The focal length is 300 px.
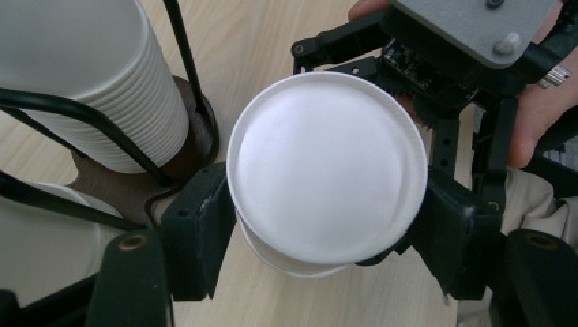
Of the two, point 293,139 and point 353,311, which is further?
point 353,311

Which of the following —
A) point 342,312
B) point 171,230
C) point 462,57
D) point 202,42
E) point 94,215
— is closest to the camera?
point 171,230

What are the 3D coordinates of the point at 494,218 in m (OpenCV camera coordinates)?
(0.046, 0.012, 0.067)

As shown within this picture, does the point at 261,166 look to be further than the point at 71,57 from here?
No

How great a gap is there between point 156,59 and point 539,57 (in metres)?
0.164

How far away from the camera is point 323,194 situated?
0.262ft

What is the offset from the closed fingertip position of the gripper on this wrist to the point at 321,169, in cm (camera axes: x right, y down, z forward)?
(-0.1, -0.6, -3.2)

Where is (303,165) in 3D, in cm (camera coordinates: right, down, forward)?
(0.4, 0.0, 8.2)

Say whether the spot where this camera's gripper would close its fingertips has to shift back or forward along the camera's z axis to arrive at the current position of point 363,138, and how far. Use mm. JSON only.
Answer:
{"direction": "back", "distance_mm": 31}

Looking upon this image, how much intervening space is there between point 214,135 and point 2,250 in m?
0.146

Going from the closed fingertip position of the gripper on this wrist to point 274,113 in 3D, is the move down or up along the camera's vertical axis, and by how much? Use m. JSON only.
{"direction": "up", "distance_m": 0.022}

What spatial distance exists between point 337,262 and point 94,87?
0.408 ft

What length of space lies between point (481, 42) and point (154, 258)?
0.104 m

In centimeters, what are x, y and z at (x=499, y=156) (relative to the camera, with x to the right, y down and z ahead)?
(9.3, -0.3, 12.9)

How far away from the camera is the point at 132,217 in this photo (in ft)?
0.678

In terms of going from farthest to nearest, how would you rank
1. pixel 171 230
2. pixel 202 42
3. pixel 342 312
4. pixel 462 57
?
pixel 202 42 > pixel 342 312 > pixel 462 57 > pixel 171 230

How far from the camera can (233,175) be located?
3.24 inches

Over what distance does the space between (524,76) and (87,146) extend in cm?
21.2

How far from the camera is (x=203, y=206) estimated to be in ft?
0.244

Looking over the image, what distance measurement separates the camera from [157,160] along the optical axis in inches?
8.21

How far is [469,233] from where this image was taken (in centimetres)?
6.8

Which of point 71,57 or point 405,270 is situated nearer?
point 71,57

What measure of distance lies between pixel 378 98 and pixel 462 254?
4.5 centimetres

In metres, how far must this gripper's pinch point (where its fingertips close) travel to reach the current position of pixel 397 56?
0.077

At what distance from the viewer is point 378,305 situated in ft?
0.710

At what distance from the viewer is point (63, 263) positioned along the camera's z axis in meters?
0.137

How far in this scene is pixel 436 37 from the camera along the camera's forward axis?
4.34 inches
